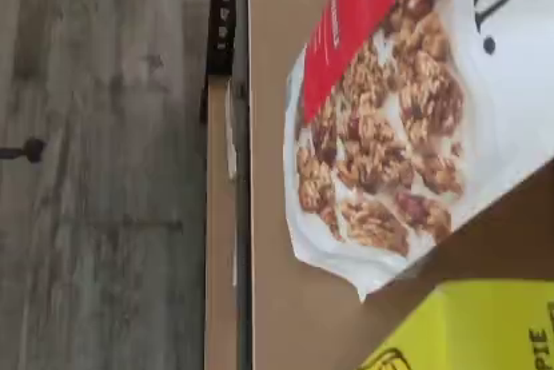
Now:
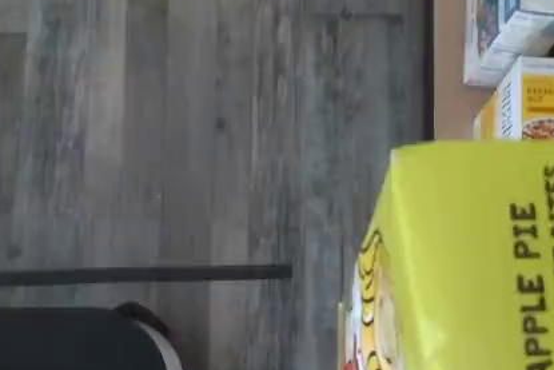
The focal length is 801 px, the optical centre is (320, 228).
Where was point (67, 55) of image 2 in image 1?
out of view
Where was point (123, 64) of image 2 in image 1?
out of view
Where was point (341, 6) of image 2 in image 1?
[122, 214]
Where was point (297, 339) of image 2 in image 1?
out of view
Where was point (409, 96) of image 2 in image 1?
[187, 300]
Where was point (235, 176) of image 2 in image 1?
out of view
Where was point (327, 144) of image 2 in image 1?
[101, 350]
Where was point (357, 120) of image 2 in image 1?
[133, 325]
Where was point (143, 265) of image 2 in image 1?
out of view
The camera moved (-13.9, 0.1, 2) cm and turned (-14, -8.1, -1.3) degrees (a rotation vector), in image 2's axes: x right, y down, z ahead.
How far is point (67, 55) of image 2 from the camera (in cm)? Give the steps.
In image 1: out of view, so can't triangulate
Depth by eye: about 105.2 cm
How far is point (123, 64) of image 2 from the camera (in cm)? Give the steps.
In image 1: out of view, so can't triangulate
Depth by eye: about 105.1 cm
